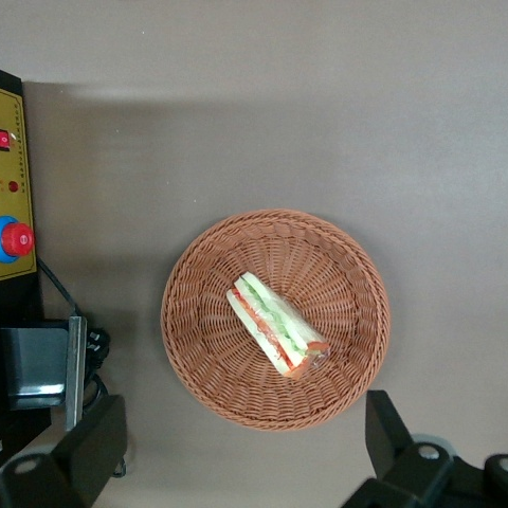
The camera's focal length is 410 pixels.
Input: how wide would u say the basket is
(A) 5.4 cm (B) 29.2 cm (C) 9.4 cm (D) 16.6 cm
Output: B
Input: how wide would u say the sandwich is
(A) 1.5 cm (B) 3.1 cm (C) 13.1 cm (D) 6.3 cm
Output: D
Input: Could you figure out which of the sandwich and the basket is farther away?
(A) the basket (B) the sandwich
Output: A
